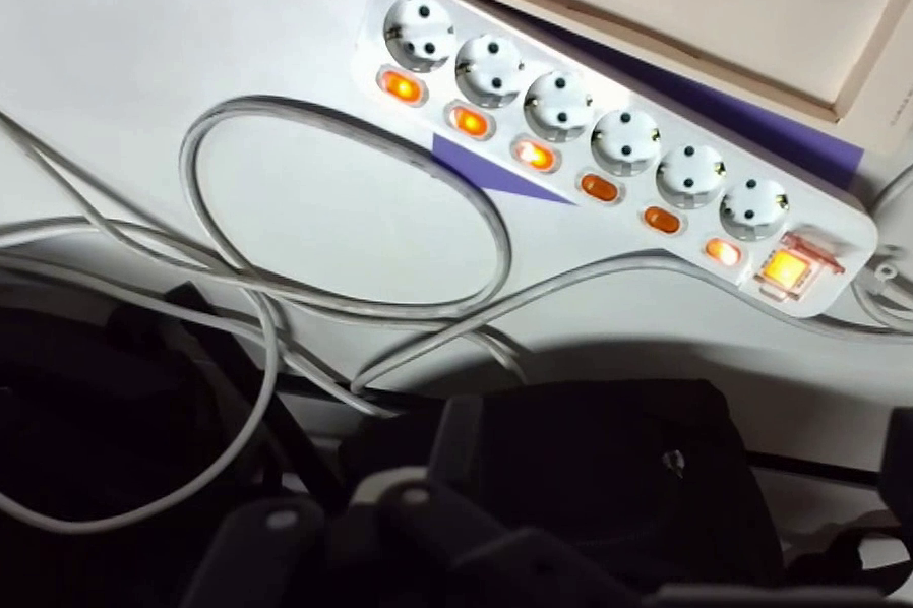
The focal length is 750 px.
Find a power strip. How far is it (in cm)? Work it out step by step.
Location: (509, 95)
Edge pixels: (363, 22), (851, 280)
Size in the image = √((851 − 363)² + (280 − 22)²) = 552 px
Real size ≈ 31.3 cm
Depth = focal length × real size ÷ size in the image = 750 × 31.3 ÷ 552 = 42.5 cm
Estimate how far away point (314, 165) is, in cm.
48.7
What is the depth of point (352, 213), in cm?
50.3
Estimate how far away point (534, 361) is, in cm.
54.9
